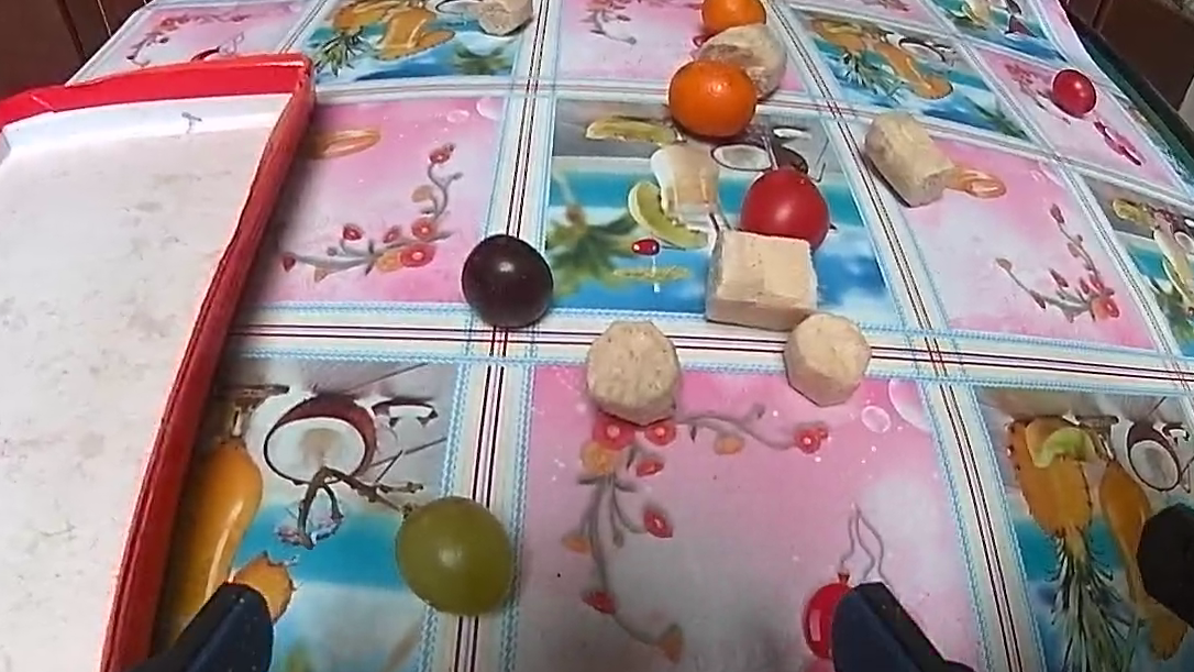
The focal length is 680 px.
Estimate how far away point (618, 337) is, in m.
0.170
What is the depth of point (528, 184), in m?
0.242
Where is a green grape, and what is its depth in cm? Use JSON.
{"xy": [453, 552], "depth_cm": 13.9}
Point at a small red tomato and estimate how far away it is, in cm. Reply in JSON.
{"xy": [1073, 90], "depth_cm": 30.2}
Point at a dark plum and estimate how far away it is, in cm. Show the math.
Position in the image: (508, 282)
Edge pixels: (472, 248), (542, 318)
Apparent size = √((542 - 472)² + (318 - 248)²) = 99 px
Actual size ≈ 2.9 cm
Depth = focal length × actual size / apparent size = 680 × 2.9 / 99 = 19.9 cm
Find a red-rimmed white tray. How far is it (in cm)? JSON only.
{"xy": [9, 339], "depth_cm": 19.1}
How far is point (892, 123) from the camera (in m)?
0.232
